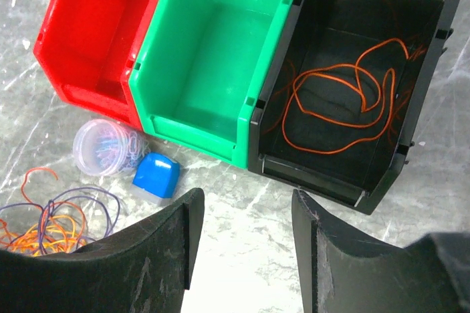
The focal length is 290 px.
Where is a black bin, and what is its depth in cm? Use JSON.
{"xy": [335, 28], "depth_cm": 30.1}
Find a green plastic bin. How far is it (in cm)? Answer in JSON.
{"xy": [206, 51], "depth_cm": 33.3}
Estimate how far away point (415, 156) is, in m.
0.280
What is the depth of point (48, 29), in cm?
29.1
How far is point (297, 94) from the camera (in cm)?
30.7
